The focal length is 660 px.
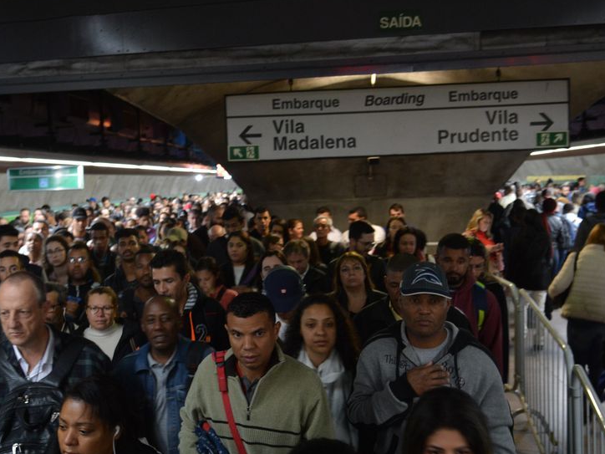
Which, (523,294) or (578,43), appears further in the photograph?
(523,294)

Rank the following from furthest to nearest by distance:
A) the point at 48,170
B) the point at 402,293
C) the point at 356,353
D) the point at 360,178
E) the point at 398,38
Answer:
the point at 48,170, the point at 360,178, the point at 398,38, the point at 356,353, the point at 402,293

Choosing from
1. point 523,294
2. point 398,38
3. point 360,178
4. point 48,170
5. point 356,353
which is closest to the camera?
point 356,353

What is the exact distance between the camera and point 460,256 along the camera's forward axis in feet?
16.1

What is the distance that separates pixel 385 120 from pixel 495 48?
2085 millimetres

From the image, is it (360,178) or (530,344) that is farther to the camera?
(360,178)

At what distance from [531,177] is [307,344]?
52.8 metres

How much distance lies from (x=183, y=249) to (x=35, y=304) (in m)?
5.15

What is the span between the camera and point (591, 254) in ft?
20.3

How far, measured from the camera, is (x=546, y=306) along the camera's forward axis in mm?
9689

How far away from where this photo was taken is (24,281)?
317cm

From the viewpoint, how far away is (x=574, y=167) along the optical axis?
4469 cm

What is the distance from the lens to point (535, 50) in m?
5.33

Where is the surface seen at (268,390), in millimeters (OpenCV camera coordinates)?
(-150, 716, 2874)

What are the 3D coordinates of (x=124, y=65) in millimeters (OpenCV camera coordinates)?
(-1451, -1310, 5283)

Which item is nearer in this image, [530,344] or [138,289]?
[138,289]

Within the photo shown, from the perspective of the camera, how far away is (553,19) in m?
5.10

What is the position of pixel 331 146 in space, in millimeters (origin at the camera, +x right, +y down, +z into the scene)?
(304, -863, 7157)

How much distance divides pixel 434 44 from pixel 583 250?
254 cm

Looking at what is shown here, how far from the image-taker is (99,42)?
5253 millimetres

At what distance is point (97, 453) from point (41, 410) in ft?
1.95

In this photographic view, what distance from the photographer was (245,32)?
516 cm

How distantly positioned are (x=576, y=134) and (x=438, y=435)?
58.8 ft
